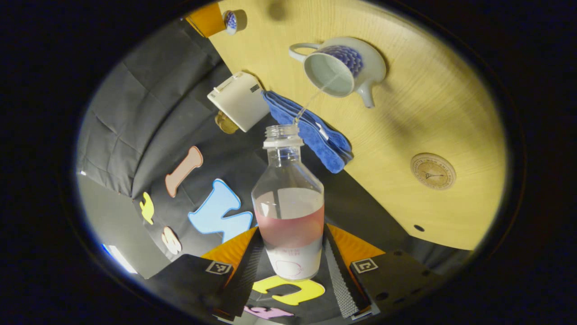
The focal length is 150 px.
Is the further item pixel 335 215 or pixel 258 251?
pixel 335 215

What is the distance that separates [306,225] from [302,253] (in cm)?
3.6

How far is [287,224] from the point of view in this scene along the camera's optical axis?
0.097 metres

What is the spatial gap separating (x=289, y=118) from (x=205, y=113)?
0.462 metres

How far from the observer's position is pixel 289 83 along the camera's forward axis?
1.119ft

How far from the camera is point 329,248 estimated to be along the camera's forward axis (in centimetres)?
9.5

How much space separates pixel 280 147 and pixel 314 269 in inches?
5.98

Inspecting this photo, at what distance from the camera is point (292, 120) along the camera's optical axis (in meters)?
0.455

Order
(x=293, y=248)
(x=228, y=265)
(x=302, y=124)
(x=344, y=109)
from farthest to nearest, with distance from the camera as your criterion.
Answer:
1. (x=302, y=124)
2. (x=344, y=109)
3. (x=293, y=248)
4. (x=228, y=265)

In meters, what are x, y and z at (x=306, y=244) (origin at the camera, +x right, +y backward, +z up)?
(0.015, -0.102, -0.076)

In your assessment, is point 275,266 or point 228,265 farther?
point 275,266

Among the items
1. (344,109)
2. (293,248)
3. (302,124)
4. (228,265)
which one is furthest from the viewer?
(302,124)

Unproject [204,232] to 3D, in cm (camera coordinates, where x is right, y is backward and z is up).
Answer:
(-38.7, -51.3, -35.4)

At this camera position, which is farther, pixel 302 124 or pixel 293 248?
pixel 302 124

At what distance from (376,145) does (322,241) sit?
27.2cm

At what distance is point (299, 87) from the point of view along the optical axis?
1.080 ft

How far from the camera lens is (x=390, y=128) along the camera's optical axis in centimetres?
20.8

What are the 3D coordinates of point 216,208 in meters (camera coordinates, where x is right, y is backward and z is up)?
(-0.301, -0.525, -0.211)

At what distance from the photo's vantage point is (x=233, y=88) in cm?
40.6

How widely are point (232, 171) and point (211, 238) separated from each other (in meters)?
0.366

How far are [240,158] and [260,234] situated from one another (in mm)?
487

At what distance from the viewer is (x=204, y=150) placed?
1.967 ft

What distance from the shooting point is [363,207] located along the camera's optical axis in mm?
485
